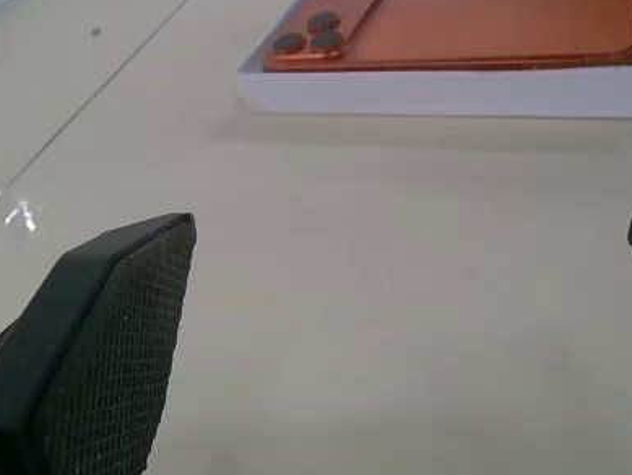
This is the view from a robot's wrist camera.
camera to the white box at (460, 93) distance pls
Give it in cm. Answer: 23.4
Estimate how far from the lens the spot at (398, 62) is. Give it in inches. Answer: 9.6
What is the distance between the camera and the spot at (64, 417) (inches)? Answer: 2.5
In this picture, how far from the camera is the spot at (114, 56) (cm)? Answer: 37.9
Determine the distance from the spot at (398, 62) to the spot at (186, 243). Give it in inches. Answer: 6.5
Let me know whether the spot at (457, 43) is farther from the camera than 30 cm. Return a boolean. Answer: False
